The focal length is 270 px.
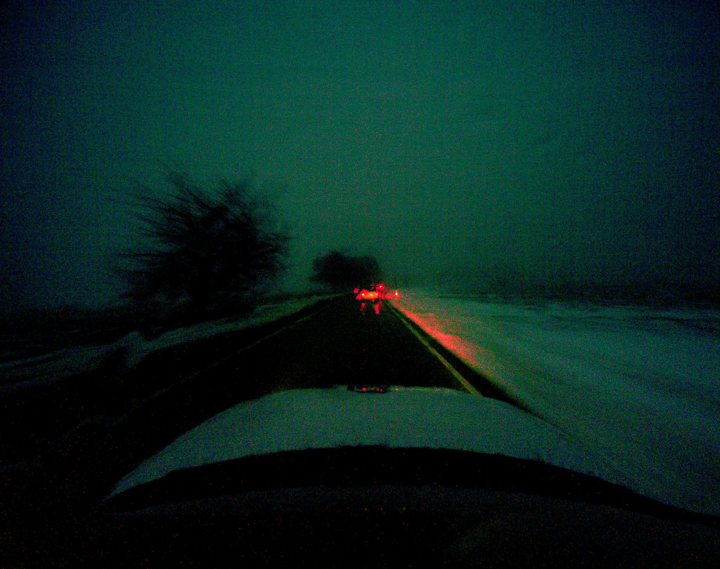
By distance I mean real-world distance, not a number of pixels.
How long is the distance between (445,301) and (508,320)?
11.9 meters

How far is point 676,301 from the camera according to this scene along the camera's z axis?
61.2 feet

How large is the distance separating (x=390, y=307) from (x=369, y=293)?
6.28m

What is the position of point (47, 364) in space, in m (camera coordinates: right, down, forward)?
(-6.25, 1.58, 5.30)

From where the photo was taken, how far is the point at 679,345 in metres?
6.68

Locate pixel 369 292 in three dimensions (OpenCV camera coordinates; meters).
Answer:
(0.39, 0.85, 24.01)

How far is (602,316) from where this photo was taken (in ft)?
38.7

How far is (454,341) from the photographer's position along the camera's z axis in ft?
21.6

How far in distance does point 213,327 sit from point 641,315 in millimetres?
18274

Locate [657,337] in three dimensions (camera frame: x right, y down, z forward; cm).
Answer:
(822, 153, 757)

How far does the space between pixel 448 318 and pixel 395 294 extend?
12.9 meters

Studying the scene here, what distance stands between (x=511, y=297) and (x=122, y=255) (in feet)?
90.2

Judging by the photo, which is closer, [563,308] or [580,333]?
[580,333]

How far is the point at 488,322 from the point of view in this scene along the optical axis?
34.5ft

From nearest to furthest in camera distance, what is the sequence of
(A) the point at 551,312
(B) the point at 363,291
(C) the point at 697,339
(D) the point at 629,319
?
(C) the point at 697,339 → (D) the point at 629,319 → (A) the point at 551,312 → (B) the point at 363,291

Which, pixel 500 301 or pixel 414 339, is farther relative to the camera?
pixel 500 301

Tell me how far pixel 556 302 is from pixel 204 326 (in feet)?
74.2

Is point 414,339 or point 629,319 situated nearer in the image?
point 414,339

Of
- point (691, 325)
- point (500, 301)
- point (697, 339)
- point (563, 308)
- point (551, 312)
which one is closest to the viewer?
point (697, 339)

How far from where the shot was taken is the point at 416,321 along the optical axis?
1075cm

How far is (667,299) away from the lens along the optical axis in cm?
1959

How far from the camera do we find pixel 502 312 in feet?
47.7

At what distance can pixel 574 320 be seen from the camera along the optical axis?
11.0m
